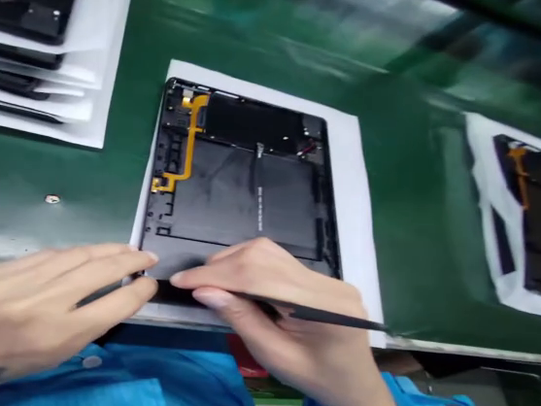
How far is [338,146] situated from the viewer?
34.3 cm

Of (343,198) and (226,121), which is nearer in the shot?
(226,121)

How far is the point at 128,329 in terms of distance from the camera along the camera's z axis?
0.299 metres

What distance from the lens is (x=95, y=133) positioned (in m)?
0.198

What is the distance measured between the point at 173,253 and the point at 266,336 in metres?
0.082

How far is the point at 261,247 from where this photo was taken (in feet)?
0.579

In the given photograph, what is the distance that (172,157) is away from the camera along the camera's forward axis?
236 millimetres

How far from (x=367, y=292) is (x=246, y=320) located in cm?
14.9

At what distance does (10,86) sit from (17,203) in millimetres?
92

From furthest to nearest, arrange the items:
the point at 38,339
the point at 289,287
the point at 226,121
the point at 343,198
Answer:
1. the point at 343,198
2. the point at 226,121
3. the point at 289,287
4. the point at 38,339

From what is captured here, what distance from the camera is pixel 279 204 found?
0.277 m

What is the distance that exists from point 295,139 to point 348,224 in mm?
105

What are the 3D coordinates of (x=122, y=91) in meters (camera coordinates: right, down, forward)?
(-0.112, -0.123, 0.245)

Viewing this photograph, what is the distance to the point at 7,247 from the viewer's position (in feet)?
0.439

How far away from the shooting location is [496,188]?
17.78 inches

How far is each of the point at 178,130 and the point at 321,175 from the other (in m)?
0.134

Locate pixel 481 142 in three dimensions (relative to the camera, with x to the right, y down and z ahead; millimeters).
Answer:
(202, -79, 496)

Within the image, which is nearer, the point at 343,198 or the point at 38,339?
the point at 38,339

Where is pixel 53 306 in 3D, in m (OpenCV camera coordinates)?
(-0.080, 0.054, 0.098)

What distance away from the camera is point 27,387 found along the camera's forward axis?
0.127m

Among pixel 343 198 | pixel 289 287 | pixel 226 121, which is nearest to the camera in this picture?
pixel 289 287

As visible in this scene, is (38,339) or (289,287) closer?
(38,339)

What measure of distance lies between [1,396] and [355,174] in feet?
1.150
